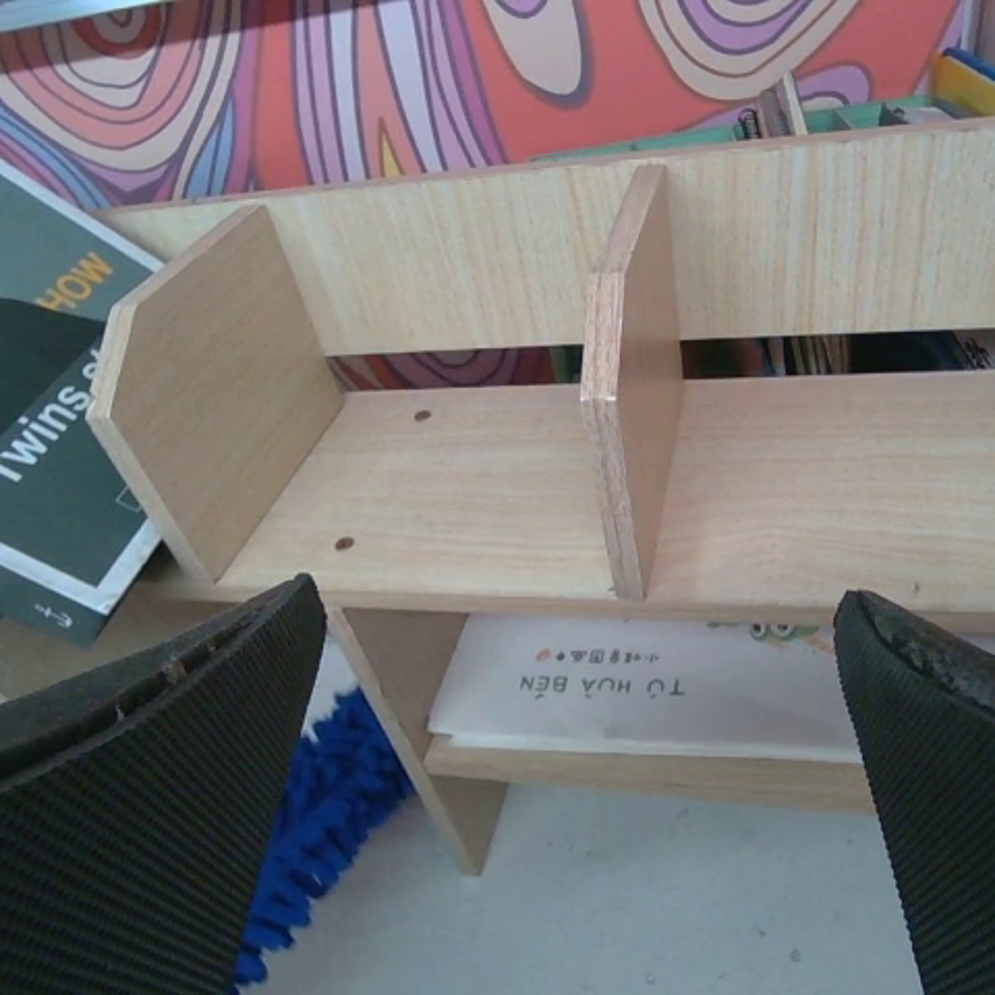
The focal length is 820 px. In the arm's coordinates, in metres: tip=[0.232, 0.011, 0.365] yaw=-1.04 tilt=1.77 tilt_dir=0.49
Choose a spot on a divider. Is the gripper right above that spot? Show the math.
Divider: pixel (633, 382)
Where the gripper would land: (649, 894)
Gap right in the image ≈ 0.011 m
Gap up in the image ≈ 0.130 m
Image right, in the arm's axes = (cos(yaw), sin(yaw)) = (cos(-1.04), sin(-1.04)) = (0.506, -0.862)
Image up, in the arm's axes = (-sin(yaw), cos(yaw)) = (0.862, 0.506)
Move = gap right × image right + gap up × image up = 0.011 × (0.506, -0.862) + 0.130 × (0.862, 0.506) = (0.118, 0.056) m
Target = tip + move = (0.232, 0.011) + (0.118, 0.056) = (0.350, 0.067) m
Distance to move = √(0.118² + 0.056²) = 0.131 m
Lined up (within 0.02 m)? 0.131 ≥ 0.02, so no
